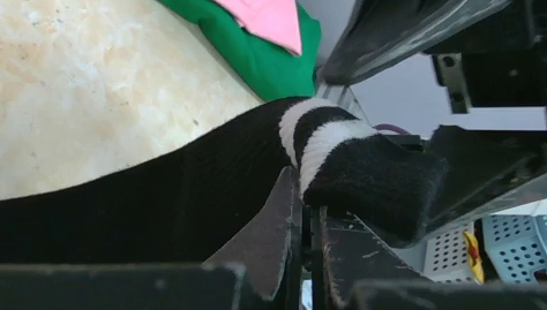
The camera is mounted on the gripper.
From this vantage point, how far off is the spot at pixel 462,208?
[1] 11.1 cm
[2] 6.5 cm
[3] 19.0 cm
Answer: 3
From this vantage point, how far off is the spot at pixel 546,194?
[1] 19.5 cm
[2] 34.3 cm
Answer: 1
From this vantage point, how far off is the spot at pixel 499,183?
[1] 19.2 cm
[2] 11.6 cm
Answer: 1
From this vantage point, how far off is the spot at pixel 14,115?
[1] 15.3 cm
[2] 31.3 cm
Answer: 2
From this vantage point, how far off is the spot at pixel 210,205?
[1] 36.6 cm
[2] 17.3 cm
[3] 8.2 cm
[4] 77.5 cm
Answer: 2
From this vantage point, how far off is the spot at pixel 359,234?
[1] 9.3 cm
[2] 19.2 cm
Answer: 1
